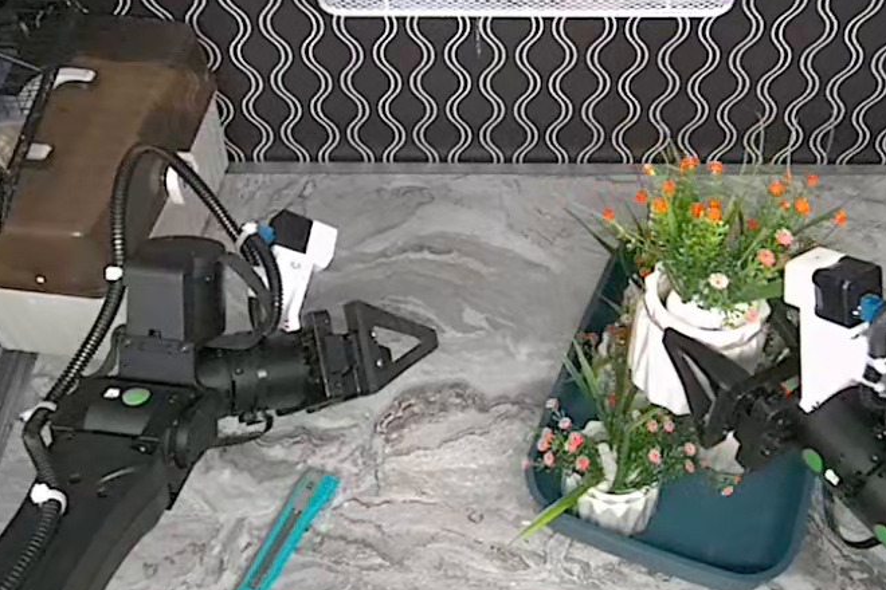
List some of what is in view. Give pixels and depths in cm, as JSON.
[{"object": "brown storage box lid", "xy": [78, 211], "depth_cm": 92.6}]
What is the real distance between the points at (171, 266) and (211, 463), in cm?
41.1
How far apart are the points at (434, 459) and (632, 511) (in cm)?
20.9
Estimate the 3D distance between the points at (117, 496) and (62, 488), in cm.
2.8
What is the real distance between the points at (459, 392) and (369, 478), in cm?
13.0
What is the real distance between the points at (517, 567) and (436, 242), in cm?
39.9
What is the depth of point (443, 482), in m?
0.967
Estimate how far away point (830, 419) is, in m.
0.599
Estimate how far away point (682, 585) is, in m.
0.900
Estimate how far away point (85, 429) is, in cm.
57.3
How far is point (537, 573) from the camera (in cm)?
91.2
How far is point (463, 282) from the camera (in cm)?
111.9
